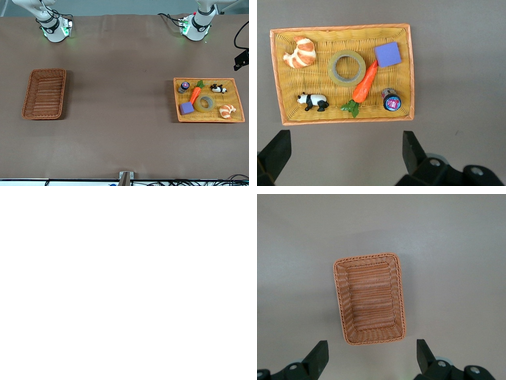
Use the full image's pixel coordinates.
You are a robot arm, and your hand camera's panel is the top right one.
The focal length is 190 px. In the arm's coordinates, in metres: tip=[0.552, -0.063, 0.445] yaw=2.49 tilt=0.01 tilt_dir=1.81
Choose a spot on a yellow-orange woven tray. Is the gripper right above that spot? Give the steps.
Yellow-orange woven tray: at (278, 73)
Going straight down, the gripper lands at: (354, 78)
Offset right in the picture ~ -0.218 m
Offset up in the picture ~ 0.021 m
Picture right, in the arm's axes = (cos(yaw), sin(yaw)) = (cos(2.49), sin(2.49)) = (-0.795, 0.606)
Picture up, in the arm's axes = (-sin(yaw), cos(yaw)) = (-0.606, -0.795)
Move = offset right * picture right + offset up * picture up = -0.218 * (-0.795, 0.606) + 0.021 * (-0.606, -0.795) = (0.161, -0.149) m
Goal = tip + move = (0.552, -0.063) + (0.161, -0.149) = (0.713, -0.212) m
Length of the move = sqrt(0.161**2 + (-0.149)**2) = 0.219 m
Lined up (within 0.02 m)? 0.219 >= 0.02, so no
